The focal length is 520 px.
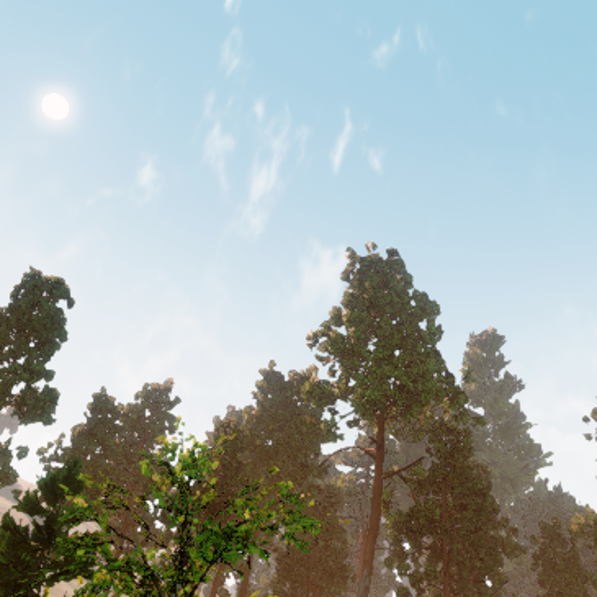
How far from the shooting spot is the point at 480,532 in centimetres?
5186

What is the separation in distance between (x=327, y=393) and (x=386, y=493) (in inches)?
502

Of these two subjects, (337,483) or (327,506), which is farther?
(337,483)

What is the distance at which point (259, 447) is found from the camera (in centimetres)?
6033

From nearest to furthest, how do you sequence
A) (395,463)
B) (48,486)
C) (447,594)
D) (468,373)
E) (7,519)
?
1. (7,519)
2. (48,486)
3. (447,594)
4. (468,373)
5. (395,463)

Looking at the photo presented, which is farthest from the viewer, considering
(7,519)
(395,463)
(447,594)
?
(395,463)

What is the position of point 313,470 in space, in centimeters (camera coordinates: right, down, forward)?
(181, 1970, 5962)

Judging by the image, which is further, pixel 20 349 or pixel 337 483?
pixel 337 483

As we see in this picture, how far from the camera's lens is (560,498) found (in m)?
74.7

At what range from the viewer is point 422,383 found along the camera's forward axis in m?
52.7

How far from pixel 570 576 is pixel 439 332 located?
1104 inches

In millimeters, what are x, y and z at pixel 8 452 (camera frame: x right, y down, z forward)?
(-25316, 13601, 46708)

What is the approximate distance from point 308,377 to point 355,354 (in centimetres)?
886

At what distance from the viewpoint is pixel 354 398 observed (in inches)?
2100

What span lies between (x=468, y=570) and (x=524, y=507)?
120ft

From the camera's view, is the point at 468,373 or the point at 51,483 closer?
the point at 51,483

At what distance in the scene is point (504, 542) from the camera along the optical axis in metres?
55.9

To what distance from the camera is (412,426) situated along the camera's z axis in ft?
208

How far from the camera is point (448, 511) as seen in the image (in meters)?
53.6

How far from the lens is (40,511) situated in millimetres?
29383

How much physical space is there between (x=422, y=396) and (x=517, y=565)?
136ft

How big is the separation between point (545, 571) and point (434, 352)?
25.1 meters

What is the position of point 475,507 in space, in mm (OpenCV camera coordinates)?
(16796, 19892, 48995)
